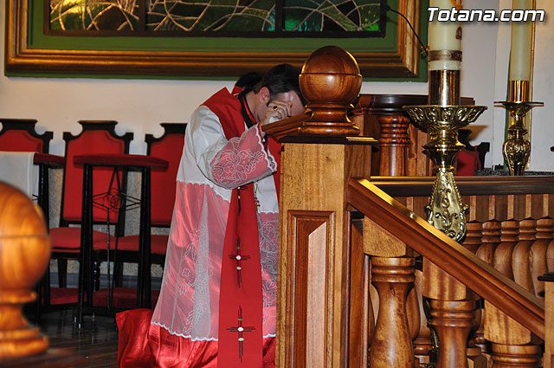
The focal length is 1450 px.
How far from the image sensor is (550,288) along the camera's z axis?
8.43 ft

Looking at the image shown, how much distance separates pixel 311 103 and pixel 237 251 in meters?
2.45

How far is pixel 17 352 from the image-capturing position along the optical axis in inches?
35.7

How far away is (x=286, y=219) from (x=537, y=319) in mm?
693

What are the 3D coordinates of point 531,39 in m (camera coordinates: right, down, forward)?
(0.87, -0.50, 4.96)

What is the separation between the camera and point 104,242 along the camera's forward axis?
31.9 feet

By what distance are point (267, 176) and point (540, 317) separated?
2890 mm

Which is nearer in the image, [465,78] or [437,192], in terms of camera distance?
[437,192]

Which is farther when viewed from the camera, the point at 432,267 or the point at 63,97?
the point at 63,97

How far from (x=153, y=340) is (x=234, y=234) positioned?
60cm

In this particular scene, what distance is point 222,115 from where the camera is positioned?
19.0 feet

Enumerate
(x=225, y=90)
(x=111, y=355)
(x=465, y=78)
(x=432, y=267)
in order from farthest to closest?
1. (x=465, y=78)
2. (x=111, y=355)
3. (x=225, y=90)
4. (x=432, y=267)

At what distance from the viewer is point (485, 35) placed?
10.8 meters

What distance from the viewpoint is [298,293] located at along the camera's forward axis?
3152 millimetres

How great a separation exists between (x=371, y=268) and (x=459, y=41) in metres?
0.62

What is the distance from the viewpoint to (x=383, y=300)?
9.69 feet

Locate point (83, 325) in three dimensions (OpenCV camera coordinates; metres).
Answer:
(-1.25, 0.91, 9.34)

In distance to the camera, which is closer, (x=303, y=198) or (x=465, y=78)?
(x=303, y=198)

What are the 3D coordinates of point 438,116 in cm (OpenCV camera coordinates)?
(37, -15, 329)

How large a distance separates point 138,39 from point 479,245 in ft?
26.0

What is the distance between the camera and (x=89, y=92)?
11.7 metres

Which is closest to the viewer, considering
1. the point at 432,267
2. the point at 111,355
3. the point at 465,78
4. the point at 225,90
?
the point at 432,267

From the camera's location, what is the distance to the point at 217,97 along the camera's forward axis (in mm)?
6038
